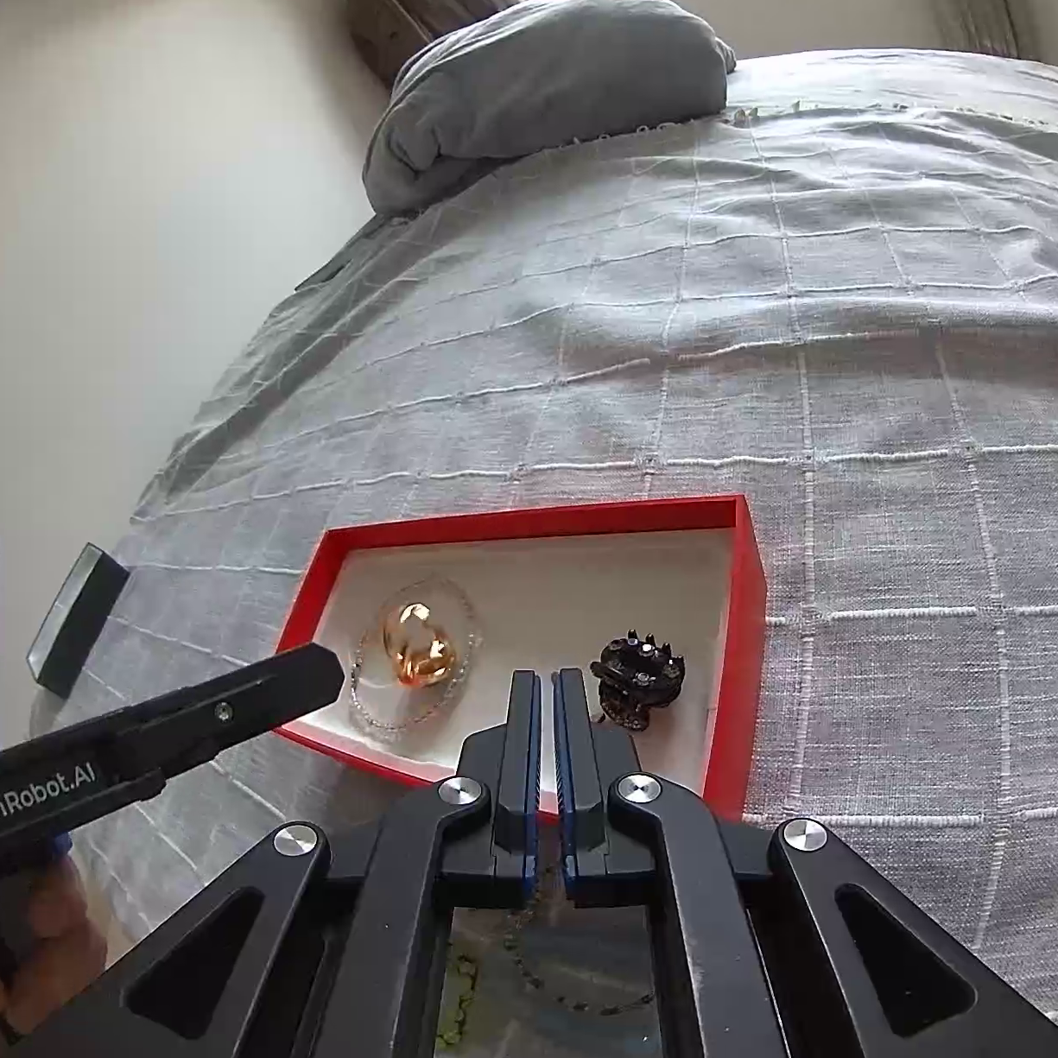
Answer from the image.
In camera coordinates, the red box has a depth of 12.5 cm.
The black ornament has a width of 2.6 cm.
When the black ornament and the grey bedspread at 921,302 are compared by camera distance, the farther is the grey bedspread.
